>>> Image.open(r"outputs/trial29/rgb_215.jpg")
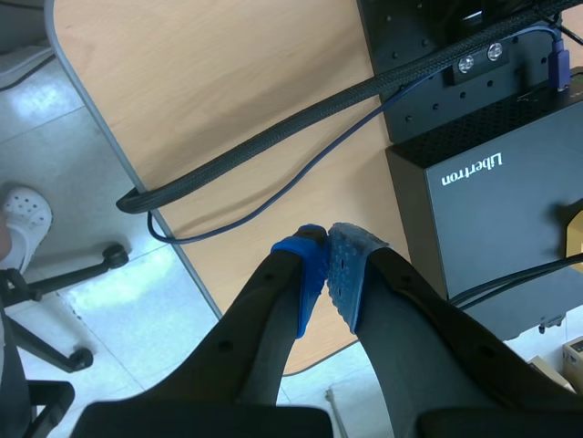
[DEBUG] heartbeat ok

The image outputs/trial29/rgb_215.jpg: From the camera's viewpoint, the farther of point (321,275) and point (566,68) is point (566,68).
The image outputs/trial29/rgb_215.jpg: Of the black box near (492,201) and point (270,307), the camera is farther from the black box near (492,201).
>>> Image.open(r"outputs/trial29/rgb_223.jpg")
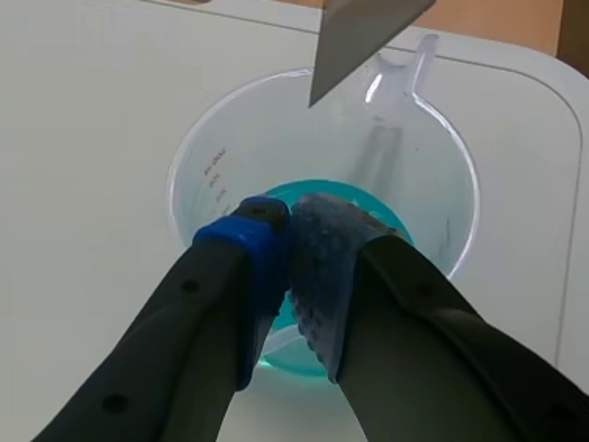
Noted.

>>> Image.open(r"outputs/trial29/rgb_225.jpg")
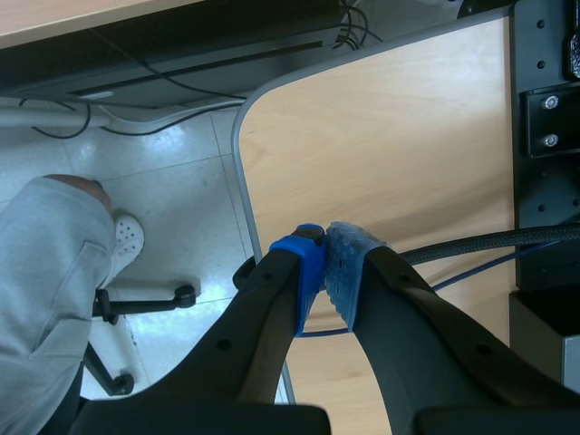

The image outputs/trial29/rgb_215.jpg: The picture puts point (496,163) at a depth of 309 mm.
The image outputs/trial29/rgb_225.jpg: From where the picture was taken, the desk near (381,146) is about 313 mm away.
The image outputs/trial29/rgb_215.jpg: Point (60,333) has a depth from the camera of 1211 mm.
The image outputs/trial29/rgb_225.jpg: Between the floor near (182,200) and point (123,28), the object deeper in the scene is the floor near (182,200).
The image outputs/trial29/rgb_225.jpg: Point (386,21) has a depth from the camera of 988 mm.
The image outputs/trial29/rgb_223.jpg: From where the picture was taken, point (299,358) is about 233 mm away.
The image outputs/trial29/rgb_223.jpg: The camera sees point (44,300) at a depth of 267 mm.
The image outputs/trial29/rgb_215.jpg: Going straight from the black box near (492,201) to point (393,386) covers 289 mm.
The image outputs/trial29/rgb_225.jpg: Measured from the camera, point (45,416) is 651 mm away.
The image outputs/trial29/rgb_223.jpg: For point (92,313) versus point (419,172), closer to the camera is point (419,172).
